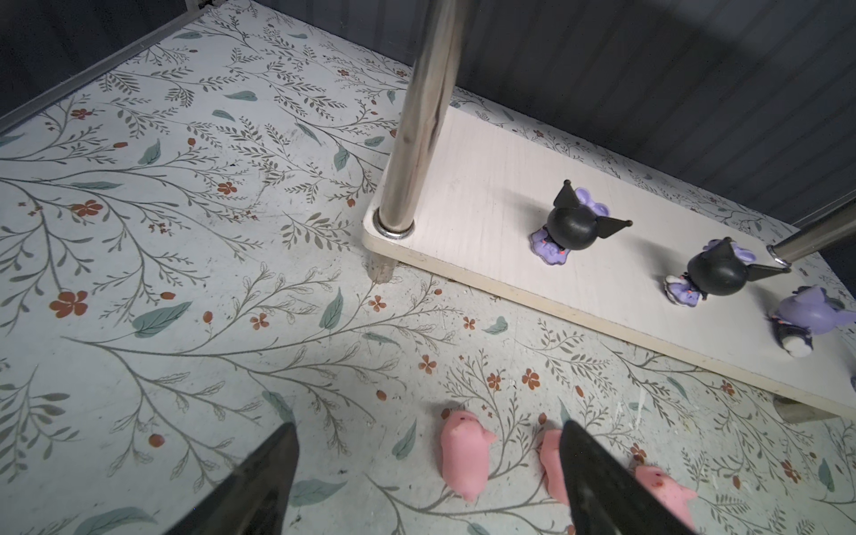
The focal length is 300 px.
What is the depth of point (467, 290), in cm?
28.8
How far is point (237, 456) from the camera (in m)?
0.176
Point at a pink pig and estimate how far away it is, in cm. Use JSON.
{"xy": [465, 439], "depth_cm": 19.3}
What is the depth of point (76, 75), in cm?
33.7
